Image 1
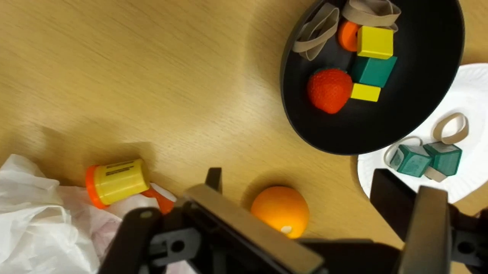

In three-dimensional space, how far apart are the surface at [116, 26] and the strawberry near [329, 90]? ~0.222 m
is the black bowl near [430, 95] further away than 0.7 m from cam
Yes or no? no
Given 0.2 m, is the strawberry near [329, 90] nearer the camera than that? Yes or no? no
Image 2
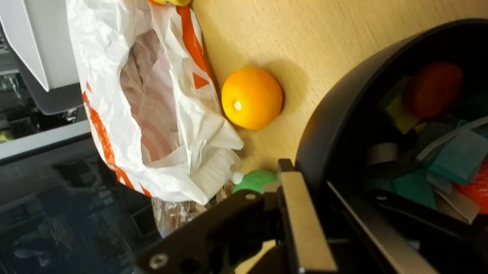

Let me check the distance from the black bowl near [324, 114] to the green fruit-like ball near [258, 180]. ~0.248 m
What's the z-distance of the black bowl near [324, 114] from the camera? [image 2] ~0.136 m
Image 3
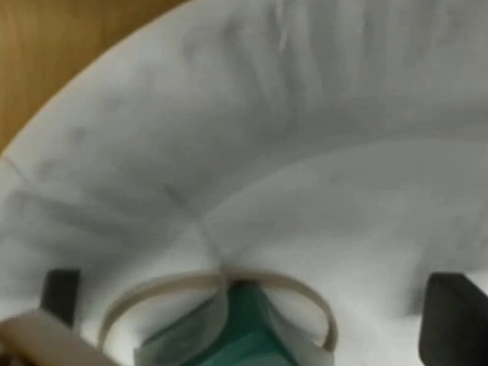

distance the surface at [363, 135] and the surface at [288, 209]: ~0.023 m
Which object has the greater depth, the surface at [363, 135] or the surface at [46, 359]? the surface at [363, 135]
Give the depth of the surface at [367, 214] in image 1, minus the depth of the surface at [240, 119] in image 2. 0.086 m
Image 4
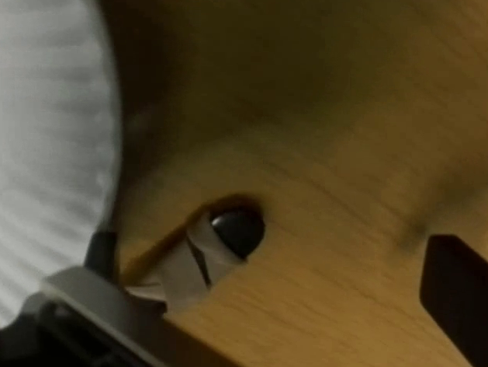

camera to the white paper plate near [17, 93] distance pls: ~0.134 m
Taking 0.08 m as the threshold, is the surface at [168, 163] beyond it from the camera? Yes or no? yes
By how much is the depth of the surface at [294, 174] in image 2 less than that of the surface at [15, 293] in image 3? 0.025 m
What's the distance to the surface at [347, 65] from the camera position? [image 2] ~0.278 m
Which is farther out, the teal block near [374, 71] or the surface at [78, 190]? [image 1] the surface at [78, 190]
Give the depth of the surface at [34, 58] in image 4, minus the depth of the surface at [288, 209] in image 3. -0.037 m
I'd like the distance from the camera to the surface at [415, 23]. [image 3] ~0.151 m
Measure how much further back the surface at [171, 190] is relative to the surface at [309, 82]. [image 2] ~0.086 m
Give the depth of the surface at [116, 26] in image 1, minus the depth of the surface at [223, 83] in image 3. 0.125 m
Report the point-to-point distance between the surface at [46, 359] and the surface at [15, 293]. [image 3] ~0.055 m
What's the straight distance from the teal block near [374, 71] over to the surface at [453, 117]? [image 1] ~0.149 m
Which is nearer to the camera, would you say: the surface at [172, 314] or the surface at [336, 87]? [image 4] the surface at [336, 87]
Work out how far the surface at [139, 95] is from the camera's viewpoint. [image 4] ~0.147 m
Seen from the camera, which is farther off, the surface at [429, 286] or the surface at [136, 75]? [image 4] the surface at [429, 286]
